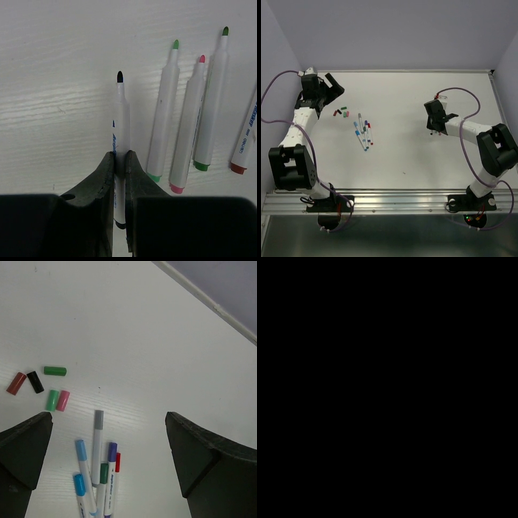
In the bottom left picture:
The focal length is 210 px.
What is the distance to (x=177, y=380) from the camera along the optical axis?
17.23 inches

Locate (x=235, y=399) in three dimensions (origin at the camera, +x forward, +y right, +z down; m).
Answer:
(0.551, 0.274, 0.027)

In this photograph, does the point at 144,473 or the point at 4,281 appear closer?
the point at 4,281

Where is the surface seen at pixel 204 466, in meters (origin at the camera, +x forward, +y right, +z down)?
(0.088, 0.032, 0.032)

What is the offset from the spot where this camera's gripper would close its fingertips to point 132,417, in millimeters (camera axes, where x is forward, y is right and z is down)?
(224, 21, 32)

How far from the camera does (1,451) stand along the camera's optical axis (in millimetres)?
82

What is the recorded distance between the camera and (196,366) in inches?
18.52

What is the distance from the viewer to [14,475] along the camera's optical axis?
93 millimetres

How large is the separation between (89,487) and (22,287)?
304 millimetres

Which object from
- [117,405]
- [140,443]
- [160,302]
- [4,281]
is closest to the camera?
[4,281]

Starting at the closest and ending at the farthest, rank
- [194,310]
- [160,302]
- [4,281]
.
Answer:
[4,281] < [160,302] < [194,310]

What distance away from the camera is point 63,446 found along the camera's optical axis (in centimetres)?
30.4

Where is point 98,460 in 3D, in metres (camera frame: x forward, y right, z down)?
(0.327, -0.047, 0.113)

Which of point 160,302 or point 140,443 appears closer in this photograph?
point 140,443

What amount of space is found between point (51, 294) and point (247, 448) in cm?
31.2

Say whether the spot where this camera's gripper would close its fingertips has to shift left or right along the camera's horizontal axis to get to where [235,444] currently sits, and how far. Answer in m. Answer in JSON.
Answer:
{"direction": "right", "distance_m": 0.059}

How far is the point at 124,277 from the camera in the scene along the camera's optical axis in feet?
1.21

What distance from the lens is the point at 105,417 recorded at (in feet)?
1.12

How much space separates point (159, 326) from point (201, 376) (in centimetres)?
15.3

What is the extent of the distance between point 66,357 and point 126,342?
0.372 feet

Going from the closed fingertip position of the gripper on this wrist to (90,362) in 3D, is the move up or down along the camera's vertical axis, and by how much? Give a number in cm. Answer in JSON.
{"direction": "up", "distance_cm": 6.2}

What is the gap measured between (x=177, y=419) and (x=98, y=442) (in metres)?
0.23

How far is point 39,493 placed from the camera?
0.28 metres

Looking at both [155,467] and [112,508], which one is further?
[155,467]

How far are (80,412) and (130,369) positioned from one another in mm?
116

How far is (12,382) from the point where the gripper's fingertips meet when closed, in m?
0.18

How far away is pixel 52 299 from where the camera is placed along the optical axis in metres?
0.30
